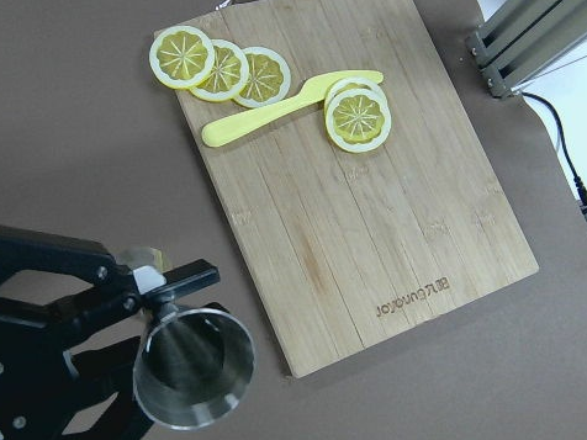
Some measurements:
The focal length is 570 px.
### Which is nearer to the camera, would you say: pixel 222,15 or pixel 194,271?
Pixel 194,271

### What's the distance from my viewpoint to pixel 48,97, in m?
About 0.498 m

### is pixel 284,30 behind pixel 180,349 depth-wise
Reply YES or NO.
YES

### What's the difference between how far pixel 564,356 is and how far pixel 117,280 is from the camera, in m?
About 0.287 m

